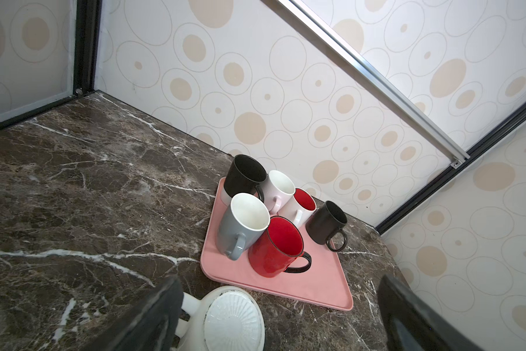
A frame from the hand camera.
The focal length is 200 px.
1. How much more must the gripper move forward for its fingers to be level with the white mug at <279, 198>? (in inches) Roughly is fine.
Around 13 inches
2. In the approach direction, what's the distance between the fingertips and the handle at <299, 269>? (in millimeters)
Around 220 millimeters
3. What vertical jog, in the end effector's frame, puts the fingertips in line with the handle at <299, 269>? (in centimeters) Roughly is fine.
Down 26 centimeters
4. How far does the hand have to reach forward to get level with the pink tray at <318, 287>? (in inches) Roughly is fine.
Around 9 inches
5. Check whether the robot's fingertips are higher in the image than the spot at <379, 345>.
Yes
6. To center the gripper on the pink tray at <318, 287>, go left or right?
Right
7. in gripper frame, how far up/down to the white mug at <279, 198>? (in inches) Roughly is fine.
Down 7 inches
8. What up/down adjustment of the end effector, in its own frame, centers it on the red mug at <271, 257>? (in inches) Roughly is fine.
Down 8 inches
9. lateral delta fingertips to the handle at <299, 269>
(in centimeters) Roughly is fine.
Right 4 centimeters
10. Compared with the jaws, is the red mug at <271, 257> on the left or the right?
Left
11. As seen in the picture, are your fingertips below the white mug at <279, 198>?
Yes
